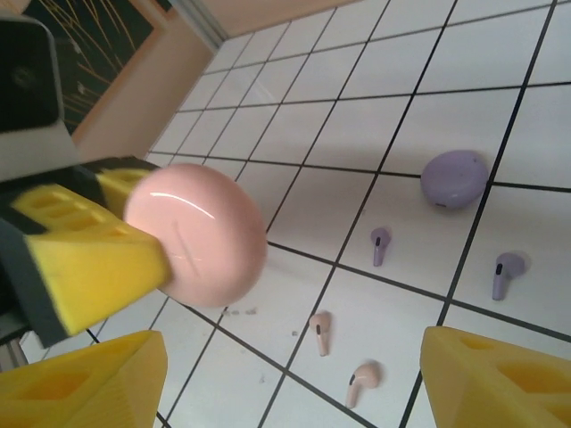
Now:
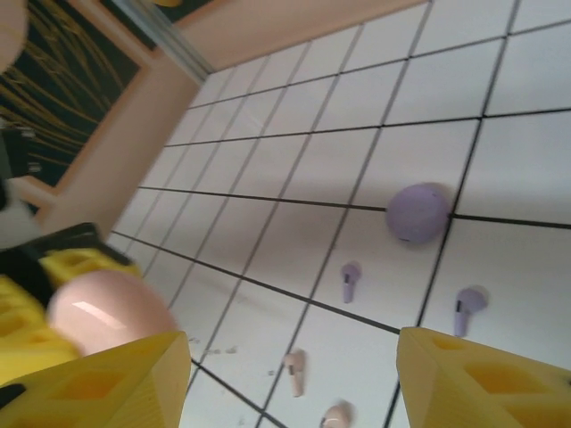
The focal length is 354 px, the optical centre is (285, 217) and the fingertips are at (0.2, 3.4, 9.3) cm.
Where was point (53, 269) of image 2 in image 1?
[109, 184]
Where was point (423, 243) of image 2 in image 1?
[460, 209]
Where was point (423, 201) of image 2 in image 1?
[462, 167]
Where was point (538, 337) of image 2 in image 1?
out of view
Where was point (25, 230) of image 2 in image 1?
[71, 154]
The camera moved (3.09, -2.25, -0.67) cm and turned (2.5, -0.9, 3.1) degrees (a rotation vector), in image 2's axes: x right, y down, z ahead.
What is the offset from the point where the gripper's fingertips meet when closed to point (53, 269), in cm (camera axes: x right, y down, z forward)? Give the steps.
Match in image 1: (109, 184)
Lens distortion: small
Without the rotation = (109, 184) rotated by (-2.5, 0.9, -3.1) degrees = (115, 209)
Shift in x = 115 - 53 = 62 px
Pixels from centre = 115 - 285 = -170 px
Depth = (focal length * move right - pixels from centre * move ahead) / shift = (354 * 3.09 - (-170) * (-0.67)) / 62 = (1093.86 - 113.9) / 62 = 979.96 / 62 = 15.8 cm
Right of the camera = (x - centre x) * depth / focal length = (53 - 285) * 15.8 / 354 = -10.4 cm
Down from the camera = (y - centre y) * depth / focal length = (269 - 217) * 15.8 / 354 = 2.3 cm
From the fingertips = (right, down, depth) - fingertips = (-10.4, 2.3, 15.8) - (0.2, 3.4, 9.3) = (-10.6, -1.1, 6.5) cm
Between the fingers? no
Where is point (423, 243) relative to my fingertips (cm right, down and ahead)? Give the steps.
Match in image 1: (460, 209)
Lens distortion: small
Without the rotation = (460, 209) rotated by (-2.5, 0.9, -3.1) degrees = (467, 215)
Shift in x = 467 - 423 = 44 px
Pixels from centre = 467 - 285 = 182 px
Depth = (focal length * move right - pixels from centre * move ahead) / shift = (354 * 3.09 - 182 * (-0.67)) / 44 = (1093.86 - (-121.94)) / 44 = 1215.8 / 44 = 27.6 cm
Right of the camera = (x - centre x) * depth / focal length = (423 - 285) * 27.6 / 354 = 10.8 cm
Down from the camera = (y - centre y) * depth / focal length = (243 - 217) * 27.6 / 354 = 2.0 cm
From the fingertips = (right, down, depth) - fingertips = (10.8, 2.0, 27.6) - (0.2, 3.4, 9.3) = (10.6, -1.4, 18.3) cm
Between the fingers? no
